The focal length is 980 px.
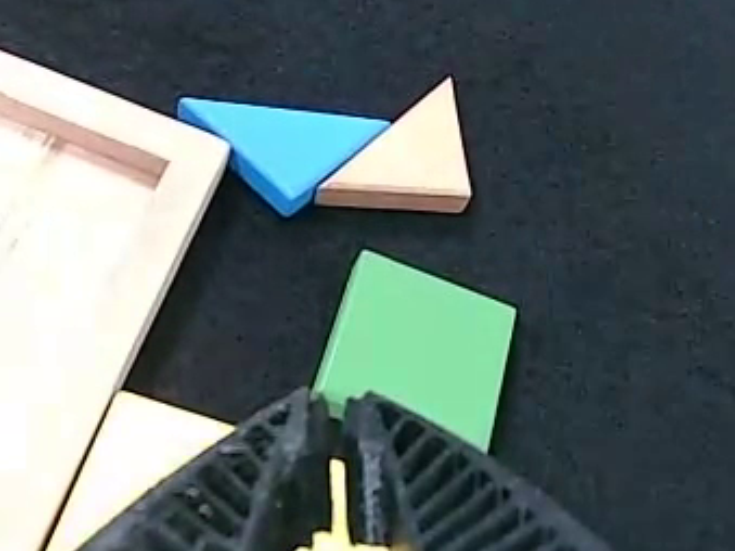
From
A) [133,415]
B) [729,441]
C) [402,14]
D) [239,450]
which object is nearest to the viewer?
[239,450]

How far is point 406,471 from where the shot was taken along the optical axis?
119mm

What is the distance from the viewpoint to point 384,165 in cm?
20.8

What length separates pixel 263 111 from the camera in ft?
0.679

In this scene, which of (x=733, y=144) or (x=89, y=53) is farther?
(x=733, y=144)

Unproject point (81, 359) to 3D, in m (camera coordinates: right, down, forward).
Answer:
(-0.052, 0.015, 0.181)

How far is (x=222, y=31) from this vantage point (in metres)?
0.222

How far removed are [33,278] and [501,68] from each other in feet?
0.393

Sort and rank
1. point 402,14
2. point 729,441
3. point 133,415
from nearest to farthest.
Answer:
point 133,415
point 729,441
point 402,14

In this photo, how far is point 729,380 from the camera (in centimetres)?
21.5

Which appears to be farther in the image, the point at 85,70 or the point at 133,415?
the point at 85,70

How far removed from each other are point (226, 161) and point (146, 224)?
0.021 metres

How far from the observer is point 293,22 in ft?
0.749

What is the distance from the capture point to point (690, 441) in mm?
206

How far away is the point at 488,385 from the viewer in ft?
0.620

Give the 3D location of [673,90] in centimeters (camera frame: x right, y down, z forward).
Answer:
(7.8, -4.8, 24.9)

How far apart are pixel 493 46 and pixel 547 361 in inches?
3.24

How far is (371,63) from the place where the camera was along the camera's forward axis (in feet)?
0.749

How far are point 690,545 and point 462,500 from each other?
0.102 m

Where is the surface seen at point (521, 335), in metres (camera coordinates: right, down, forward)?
(0.032, 0.013, 0.206)

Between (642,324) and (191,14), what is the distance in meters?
0.122

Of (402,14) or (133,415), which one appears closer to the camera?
(133,415)

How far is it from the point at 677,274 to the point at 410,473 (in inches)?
4.96
